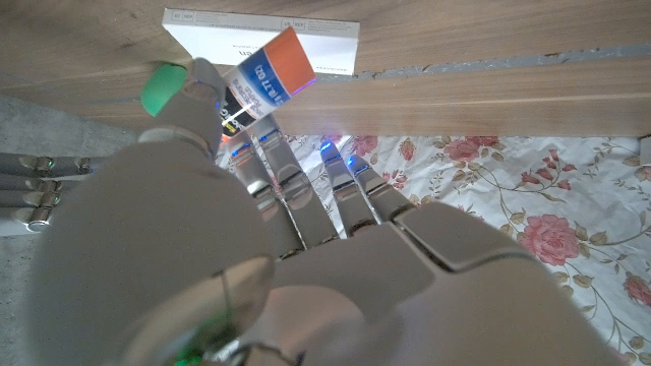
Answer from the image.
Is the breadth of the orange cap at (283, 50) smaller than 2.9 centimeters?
Yes
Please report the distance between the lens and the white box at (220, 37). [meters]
0.224 meters
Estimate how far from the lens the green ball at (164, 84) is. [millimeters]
300 millimeters
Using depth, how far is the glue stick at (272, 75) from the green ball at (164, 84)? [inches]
10.8 inches
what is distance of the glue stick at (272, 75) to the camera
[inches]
4.3 inches
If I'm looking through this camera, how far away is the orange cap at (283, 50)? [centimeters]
10.5 centimeters
